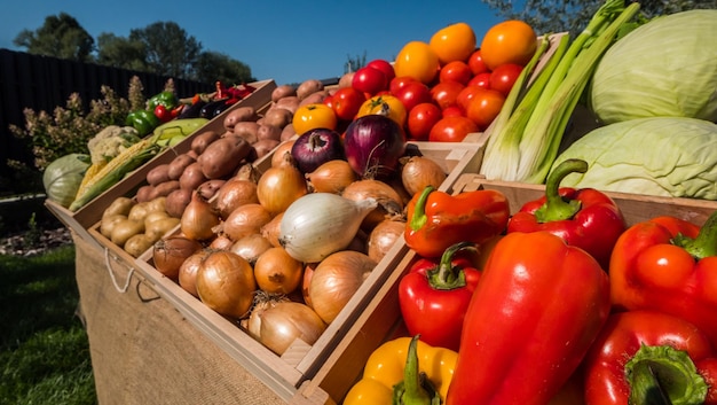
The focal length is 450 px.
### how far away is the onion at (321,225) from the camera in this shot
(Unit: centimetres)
Around 40.8cm.

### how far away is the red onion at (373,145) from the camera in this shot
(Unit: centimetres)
Around 48.5cm.

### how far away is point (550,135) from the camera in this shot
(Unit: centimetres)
Around 47.8cm.

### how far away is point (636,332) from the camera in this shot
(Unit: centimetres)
Around 26.1cm.

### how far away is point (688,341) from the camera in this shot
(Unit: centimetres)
Around 25.0cm.

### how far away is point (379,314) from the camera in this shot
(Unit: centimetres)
Around 34.6cm.

